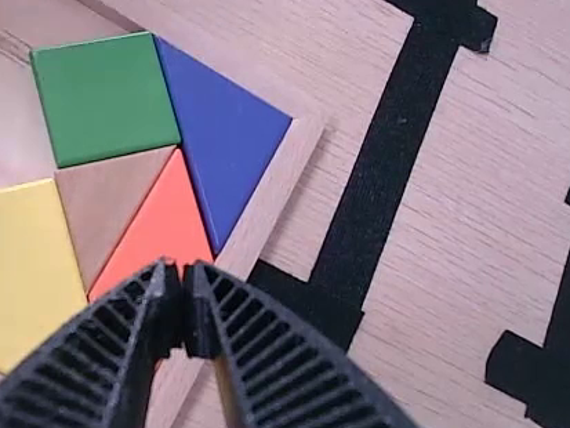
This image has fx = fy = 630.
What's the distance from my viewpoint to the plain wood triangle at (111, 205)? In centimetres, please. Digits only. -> 16.8
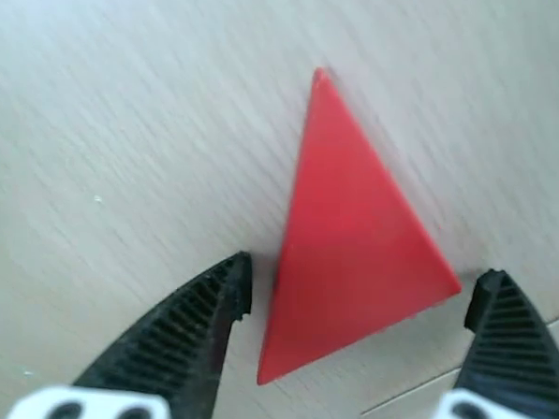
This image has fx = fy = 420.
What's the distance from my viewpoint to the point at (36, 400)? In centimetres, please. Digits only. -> 7.3
